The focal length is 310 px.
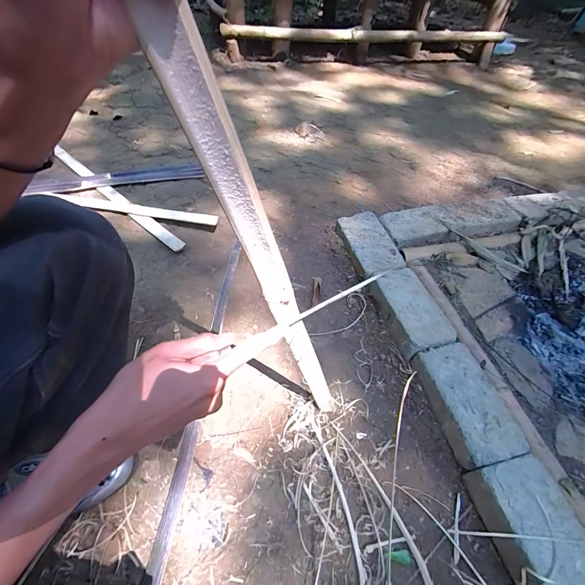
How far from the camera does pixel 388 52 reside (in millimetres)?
2196

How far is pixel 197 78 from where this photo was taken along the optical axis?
0.551ft

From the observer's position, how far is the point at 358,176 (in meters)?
1.13

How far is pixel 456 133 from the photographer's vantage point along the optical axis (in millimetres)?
1457

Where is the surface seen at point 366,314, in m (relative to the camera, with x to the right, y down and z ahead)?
(0.174, 0.052, 0.732)

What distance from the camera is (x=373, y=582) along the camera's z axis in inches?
17.71

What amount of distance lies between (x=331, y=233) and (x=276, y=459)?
580mm

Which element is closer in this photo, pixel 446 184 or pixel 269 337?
pixel 269 337

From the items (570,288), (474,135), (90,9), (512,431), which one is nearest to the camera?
(90,9)

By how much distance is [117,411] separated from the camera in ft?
0.77

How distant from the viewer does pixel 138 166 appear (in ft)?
3.62

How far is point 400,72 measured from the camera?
2.15 metres

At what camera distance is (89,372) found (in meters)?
0.39

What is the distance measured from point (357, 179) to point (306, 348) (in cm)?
88.0

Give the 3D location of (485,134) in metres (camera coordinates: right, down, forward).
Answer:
(0.921, -0.753, 1.477)

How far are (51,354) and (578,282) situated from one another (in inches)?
44.98

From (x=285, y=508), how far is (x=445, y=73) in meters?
2.59

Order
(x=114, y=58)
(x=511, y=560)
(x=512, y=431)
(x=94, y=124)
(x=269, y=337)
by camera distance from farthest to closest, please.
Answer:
(x=94, y=124) → (x=512, y=431) → (x=511, y=560) → (x=269, y=337) → (x=114, y=58)

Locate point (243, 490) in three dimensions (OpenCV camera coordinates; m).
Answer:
(-0.081, 0.328, 0.512)

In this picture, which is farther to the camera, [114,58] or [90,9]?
[114,58]

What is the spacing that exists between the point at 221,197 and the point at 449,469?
0.60 metres

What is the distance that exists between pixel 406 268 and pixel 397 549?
0.55 metres
